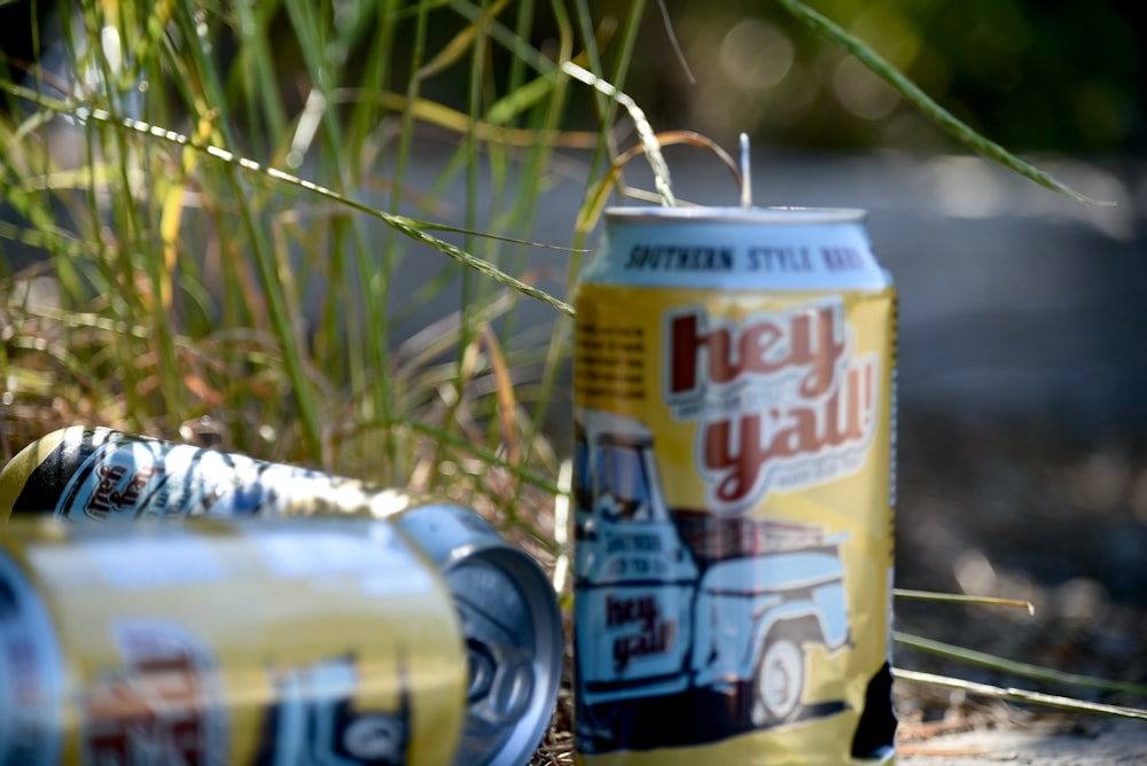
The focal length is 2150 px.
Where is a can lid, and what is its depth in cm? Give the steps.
Pixel: (736, 215)
Endpoints: (606, 215), (865, 215)
Size in the image = 865 - 606 = 259 px
True size ~ 5.4 cm
Distance from the camera = focal length * true size / size in the image = 2150 * 5.4 / 259 = 44.8 cm
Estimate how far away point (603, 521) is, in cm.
45.1
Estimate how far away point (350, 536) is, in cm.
42.1
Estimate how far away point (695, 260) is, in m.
0.44
